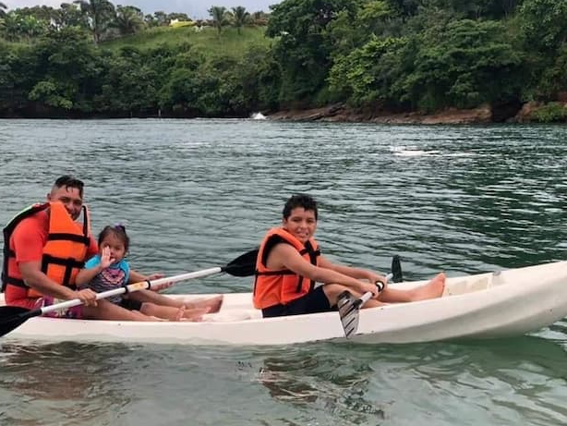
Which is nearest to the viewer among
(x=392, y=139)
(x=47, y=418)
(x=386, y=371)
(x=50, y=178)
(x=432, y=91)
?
(x=47, y=418)

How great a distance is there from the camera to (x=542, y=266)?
5.68 m

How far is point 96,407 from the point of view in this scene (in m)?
4.42

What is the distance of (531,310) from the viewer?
5426 millimetres

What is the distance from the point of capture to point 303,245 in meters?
5.42

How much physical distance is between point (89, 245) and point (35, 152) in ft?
65.8

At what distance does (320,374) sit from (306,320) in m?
0.56

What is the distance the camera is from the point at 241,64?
214 ft

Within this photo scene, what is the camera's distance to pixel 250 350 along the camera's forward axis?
542 centimetres

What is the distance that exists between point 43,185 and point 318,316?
12.1 meters

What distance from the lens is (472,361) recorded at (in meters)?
5.19

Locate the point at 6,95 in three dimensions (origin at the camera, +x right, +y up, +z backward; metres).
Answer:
(-27.79, 11.75, -68.70)

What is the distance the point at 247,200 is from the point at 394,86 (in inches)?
1360

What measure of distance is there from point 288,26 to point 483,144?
3589 centimetres

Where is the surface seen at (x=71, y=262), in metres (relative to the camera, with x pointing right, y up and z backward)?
(-1.68, -0.40, -5.46)

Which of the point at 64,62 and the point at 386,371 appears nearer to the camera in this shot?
the point at 386,371

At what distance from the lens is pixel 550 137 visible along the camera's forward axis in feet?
92.0

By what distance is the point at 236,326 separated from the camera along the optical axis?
546 centimetres

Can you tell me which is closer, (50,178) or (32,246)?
(32,246)

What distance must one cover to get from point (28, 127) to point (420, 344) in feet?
137

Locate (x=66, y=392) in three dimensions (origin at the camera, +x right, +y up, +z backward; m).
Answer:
(-1.48, -1.22, -4.66)

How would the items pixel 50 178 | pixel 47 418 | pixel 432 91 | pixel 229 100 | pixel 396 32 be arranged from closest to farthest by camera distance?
pixel 47 418 → pixel 50 178 → pixel 432 91 → pixel 396 32 → pixel 229 100

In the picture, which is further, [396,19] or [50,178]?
[396,19]
